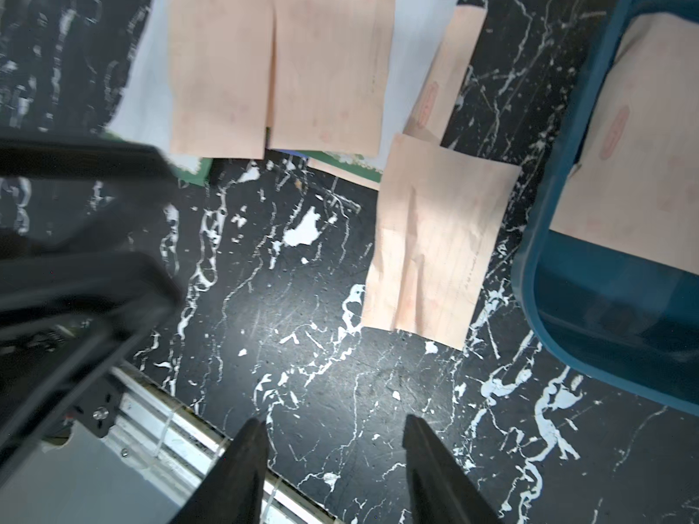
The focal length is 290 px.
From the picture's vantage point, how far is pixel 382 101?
0.787 ft

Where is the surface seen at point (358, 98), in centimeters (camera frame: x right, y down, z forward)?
(0.7, -12.3, 23.8)

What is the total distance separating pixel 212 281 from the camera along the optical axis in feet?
0.964

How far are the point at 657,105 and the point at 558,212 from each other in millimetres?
82

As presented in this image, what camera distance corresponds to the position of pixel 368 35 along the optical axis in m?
0.236

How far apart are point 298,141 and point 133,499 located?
0.424 m

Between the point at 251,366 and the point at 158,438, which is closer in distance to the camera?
the point at 251,366

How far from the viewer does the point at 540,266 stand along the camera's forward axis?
8.89 inches

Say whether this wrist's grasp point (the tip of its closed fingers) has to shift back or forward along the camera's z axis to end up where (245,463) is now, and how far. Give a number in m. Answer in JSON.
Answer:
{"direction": "back", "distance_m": 0.026}

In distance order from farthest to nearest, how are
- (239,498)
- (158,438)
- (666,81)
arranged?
(158,438), (666,81), (239,498)

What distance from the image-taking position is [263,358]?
28.6cm

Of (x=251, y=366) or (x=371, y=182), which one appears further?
(x=251, y=366)

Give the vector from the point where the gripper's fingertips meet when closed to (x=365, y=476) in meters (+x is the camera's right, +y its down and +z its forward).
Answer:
(0.018, 0.133, 0.175)

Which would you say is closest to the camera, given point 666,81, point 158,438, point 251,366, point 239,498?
point 239,498

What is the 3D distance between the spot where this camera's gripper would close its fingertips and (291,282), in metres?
0.191

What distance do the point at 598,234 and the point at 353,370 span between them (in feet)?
0.686

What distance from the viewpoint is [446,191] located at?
237 mm

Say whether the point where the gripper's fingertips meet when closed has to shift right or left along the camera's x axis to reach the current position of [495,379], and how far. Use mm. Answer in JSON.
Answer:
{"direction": "right", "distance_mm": 121}

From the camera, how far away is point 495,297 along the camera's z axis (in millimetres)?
238

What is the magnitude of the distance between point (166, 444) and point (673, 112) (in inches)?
20.31

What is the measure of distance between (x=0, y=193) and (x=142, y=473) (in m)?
0.380

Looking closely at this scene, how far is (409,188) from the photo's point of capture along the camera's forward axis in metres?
0.240

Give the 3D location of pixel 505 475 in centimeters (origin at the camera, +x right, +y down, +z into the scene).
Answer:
(12.7, 16.3, 24.4)

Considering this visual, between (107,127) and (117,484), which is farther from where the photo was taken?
(117,484)

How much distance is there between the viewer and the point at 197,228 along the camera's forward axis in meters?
0.295

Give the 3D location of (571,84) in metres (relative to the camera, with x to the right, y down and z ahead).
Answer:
(0.158, -0.119, 0.219)

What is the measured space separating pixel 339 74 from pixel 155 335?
1.016 ft
